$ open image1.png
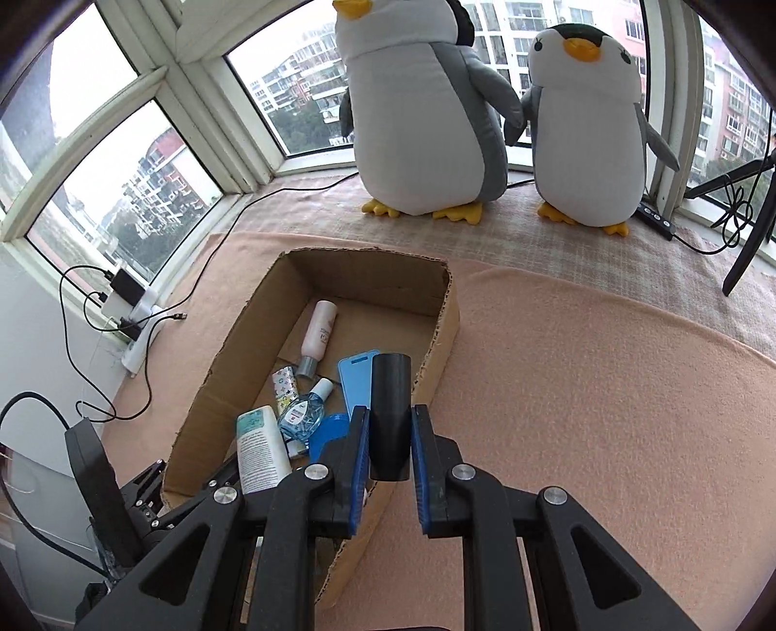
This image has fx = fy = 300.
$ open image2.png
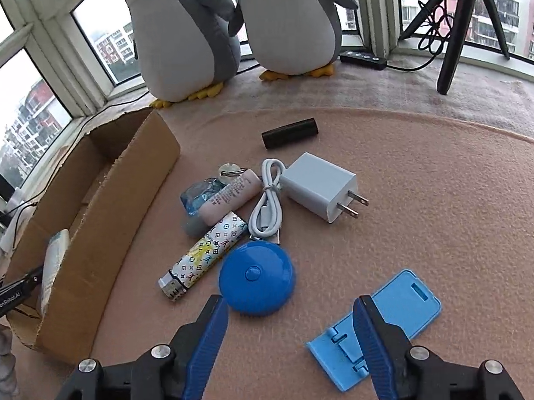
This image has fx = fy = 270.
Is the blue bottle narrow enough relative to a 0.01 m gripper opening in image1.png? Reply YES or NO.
NO.
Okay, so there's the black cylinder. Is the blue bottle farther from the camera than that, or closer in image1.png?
Farther.
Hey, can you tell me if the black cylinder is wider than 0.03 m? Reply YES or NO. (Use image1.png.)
NO.
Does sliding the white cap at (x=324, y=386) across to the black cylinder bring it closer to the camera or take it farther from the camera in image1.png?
Closer.
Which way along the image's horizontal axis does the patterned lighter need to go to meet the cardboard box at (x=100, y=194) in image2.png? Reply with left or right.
Left.
